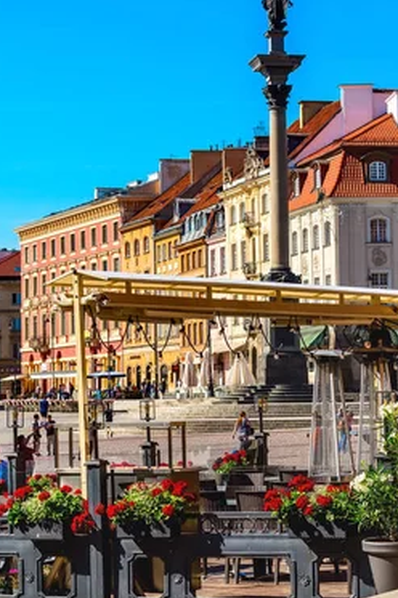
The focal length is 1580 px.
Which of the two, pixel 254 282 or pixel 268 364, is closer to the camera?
pixel 254 282

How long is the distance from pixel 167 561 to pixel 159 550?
97 mm

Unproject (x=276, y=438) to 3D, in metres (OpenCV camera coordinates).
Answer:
(1.96, 3.52, 39.85)

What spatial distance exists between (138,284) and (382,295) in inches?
130

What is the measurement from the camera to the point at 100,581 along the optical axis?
35.5 ft

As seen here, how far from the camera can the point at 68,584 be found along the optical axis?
37.1 ft

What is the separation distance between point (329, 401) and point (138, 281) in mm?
3391

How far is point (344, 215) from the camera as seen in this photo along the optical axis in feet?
235

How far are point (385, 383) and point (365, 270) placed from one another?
54798 mm

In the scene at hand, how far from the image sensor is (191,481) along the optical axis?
14.3 m

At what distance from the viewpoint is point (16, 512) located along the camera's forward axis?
1104cm

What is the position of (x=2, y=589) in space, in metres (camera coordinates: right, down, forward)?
(-1.46, 2.15, 11.70)

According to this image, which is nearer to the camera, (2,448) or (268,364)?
(2,448)

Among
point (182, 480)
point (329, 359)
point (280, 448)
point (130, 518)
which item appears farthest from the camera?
point (280, 448)

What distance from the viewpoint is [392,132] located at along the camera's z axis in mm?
73159

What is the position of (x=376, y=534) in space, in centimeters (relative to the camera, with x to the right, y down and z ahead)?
(117, 155, 1042)

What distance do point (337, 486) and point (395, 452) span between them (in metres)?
0.85

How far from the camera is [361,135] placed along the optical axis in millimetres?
72966

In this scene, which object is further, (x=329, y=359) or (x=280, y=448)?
(x=280, y=448)

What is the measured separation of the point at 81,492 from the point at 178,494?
0.80m

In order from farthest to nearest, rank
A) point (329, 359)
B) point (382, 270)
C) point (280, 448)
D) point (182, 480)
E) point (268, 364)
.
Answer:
point (382, 270)
point (268, 364)
point (280, 448)
point (329, 359)
point (182, 480)

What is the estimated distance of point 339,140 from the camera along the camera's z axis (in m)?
74.8

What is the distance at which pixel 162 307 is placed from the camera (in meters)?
14.9
